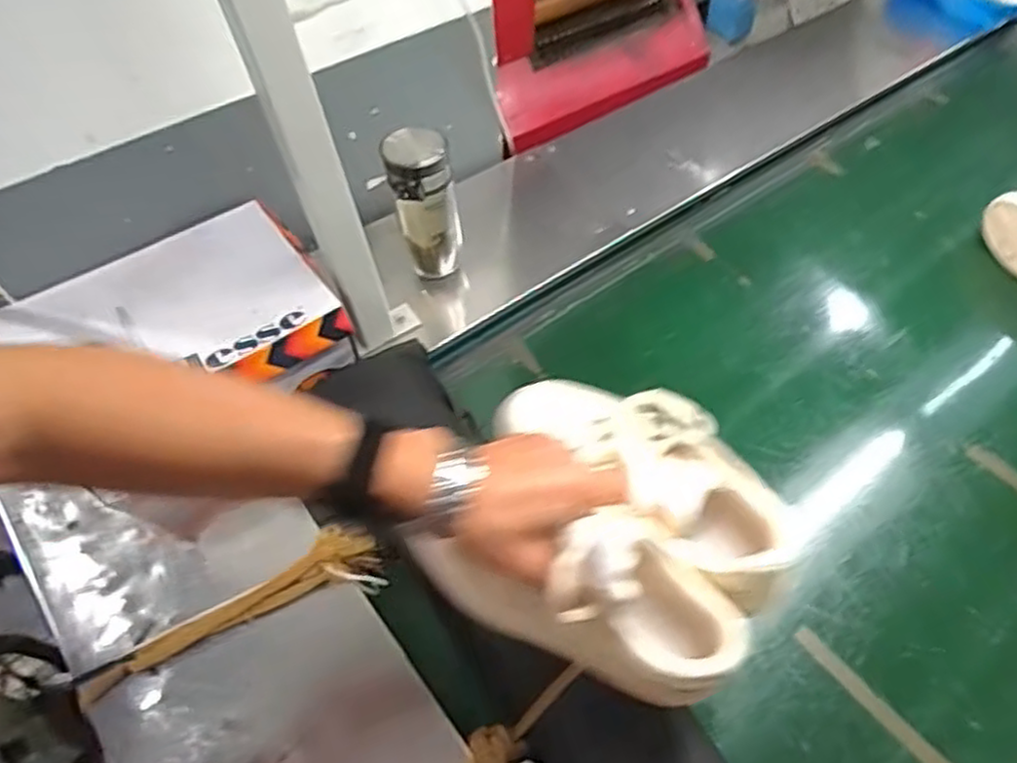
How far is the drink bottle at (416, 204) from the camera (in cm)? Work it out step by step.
Endpoints: (407, 127), (447, 278)
Real size ~ 19.7 cm
Size in pixels = sqrt((447 - 407)**2 + (278 - 127)**2) = 156 px
Focal length ~ 700 px
Distance = focal length * real size / size in pixels = 700 * 19.7 / 156 = 88.4 cm
